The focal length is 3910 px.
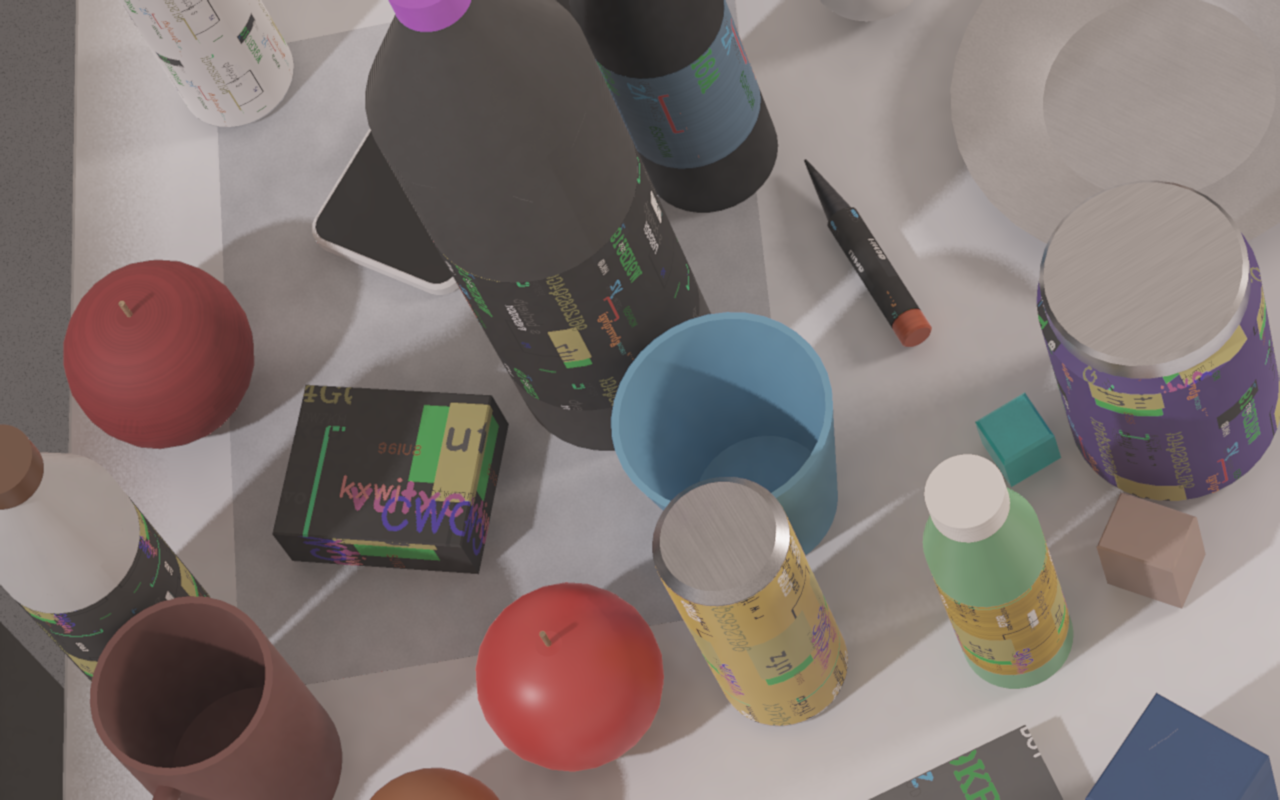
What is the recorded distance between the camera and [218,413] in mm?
1660

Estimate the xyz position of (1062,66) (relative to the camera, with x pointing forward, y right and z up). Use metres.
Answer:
(1.677, 0.181, 0.143)

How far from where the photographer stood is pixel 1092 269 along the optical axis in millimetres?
1495

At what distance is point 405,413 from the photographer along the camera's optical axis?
5.397 ft

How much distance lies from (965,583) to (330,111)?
1.423ft

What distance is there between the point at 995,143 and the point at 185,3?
35.1 cm

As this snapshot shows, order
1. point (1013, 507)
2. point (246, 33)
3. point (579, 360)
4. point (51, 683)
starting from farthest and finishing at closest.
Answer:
point (51, 683)
point (246, 33)
point (579, 360)
point (1013, 507)

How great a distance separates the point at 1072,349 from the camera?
1.491 metres

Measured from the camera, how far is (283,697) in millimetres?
1543

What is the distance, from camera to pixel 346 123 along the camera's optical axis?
5.748 feet

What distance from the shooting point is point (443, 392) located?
1.646m

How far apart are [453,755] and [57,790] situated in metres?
0.976

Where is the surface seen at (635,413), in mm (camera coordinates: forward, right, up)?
(1572, -2, -5)

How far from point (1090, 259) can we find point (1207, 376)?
0.208 feet

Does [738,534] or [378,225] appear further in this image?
[378,225]

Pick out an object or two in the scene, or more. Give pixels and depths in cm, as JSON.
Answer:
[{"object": "marker", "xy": [871, 264], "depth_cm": 164.4}, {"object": "jar", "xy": [1159, 340], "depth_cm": 147.6}]

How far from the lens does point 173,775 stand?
1523 mm

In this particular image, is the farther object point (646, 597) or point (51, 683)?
point (51, 683)
